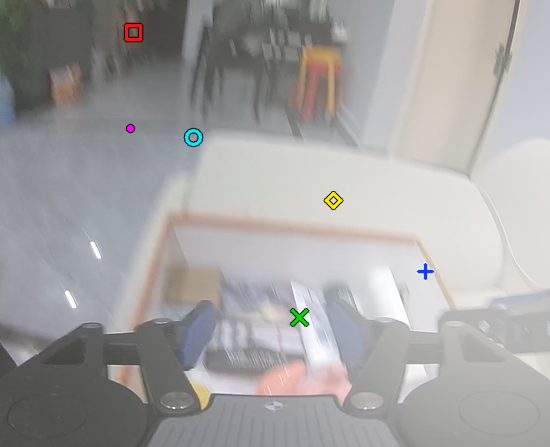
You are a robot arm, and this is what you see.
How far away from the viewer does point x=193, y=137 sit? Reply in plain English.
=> The distance from the camera to point x=193, y=137 is 1.92 m.
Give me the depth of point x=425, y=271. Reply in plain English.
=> From where the picture was taken, point x=425, y=271 is about 0.33 m away.
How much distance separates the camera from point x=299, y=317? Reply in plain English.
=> Point x=299, y=317 sits 0.35 m from the camera.
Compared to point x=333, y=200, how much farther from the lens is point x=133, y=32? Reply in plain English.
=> The additional distance from the camera to point x=133, y=32, beyond point x=333, y=200, is 3.58 m.
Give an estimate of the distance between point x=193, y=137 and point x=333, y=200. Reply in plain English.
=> The distance of point x=193, y=137 from point x=333, y=200 is about 1.60 m.
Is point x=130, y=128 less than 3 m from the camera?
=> Yes.
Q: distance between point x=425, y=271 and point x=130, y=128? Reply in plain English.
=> The Euclidean distance from point x=425, y=271 to point x=130, y=128 measures 2.12 m.
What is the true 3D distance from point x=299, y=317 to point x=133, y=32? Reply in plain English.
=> From point x=299, y=317 to point x=133, y=32 it is 5.34 m.
